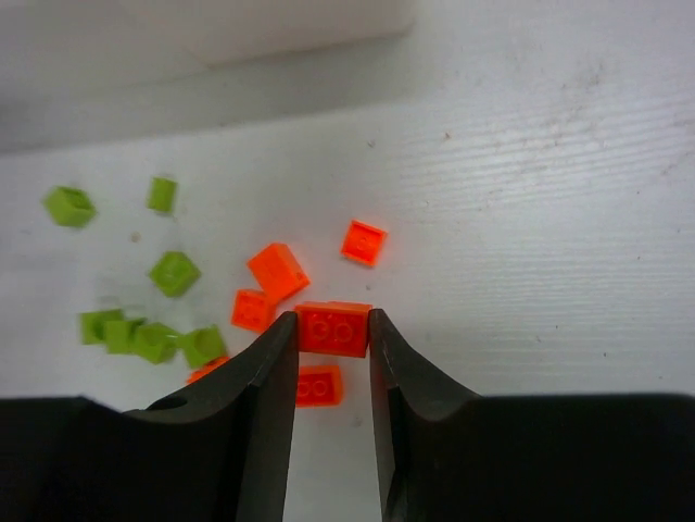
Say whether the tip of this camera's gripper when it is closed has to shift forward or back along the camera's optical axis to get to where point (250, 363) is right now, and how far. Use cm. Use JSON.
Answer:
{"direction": "back", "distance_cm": 5.3}

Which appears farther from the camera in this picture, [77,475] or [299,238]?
[299,238]

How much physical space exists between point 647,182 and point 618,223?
19 mm

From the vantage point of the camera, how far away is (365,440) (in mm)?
192

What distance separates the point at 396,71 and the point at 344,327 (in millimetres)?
116

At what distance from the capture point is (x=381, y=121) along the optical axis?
0.188 meters

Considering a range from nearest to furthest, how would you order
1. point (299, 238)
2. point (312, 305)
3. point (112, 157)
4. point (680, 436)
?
point (680, 436), point (312, 305), point (299, 238), point (112, 157)

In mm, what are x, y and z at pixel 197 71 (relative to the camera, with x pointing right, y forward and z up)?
(-74, 207, 94)

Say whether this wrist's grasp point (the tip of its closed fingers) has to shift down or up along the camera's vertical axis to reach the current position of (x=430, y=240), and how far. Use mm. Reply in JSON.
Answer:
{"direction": "up", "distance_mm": 29}

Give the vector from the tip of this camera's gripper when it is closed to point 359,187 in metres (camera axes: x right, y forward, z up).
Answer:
(0.010, 0.042, 0.053)

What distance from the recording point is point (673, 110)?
163 mm

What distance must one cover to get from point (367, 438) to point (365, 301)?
0.061m

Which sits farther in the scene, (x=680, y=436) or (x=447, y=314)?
(x=447, y=314)

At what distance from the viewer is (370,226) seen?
0.611ft

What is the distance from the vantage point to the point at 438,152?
0.183 meters

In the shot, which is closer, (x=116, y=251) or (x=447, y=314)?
(x=447, y=314)

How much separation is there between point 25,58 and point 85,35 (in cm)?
3.9

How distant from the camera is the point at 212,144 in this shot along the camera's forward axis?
20.7 centimetres

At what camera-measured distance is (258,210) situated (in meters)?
0.202

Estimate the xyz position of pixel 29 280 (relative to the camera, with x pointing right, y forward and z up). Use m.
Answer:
(-0.175, 0.233, -0.009)

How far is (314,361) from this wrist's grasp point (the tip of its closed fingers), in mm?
54

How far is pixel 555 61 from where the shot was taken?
172 mm

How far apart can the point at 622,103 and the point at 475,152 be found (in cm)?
5.8

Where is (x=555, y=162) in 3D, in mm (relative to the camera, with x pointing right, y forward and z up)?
(83, 172, 41)

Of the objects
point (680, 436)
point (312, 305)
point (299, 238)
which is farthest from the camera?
point (299, 238)

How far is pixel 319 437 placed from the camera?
19.6 centimetres

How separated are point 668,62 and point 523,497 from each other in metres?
0.197
